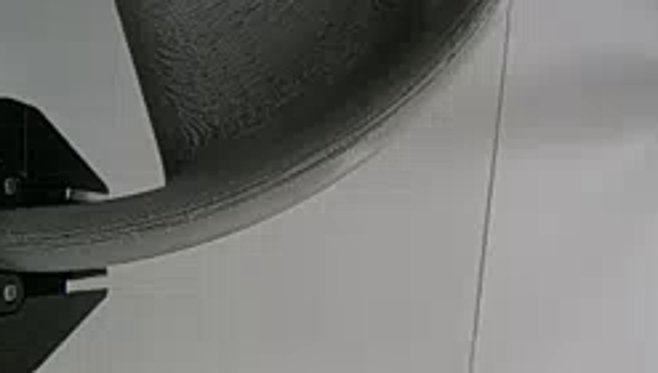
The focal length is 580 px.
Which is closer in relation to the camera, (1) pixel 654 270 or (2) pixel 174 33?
(2) pixel 174 33

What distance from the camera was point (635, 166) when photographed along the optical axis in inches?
17.68

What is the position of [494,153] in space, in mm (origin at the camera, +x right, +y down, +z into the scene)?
(130, -26, 454)

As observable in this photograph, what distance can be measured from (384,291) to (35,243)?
36.4 cm

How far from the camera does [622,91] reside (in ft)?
1.476

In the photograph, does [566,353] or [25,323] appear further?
[566,353]

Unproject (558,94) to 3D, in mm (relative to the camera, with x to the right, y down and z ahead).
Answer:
(178, -71, 452)

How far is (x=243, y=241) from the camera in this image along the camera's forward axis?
0.458 meters

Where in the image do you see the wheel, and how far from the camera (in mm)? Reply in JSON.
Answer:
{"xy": [302, 169], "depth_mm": 125}

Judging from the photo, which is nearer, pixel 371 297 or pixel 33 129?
pixel 33 129

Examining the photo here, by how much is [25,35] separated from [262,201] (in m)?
0.429

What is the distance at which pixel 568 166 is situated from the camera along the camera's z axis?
45.1 cm

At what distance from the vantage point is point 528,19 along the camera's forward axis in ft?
1.490

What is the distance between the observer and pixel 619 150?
1.475ft

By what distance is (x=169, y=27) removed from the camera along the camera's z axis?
0.151m

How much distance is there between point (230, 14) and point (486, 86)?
13.23 inches

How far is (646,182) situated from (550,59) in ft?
0.402

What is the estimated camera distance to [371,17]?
0.158 meters
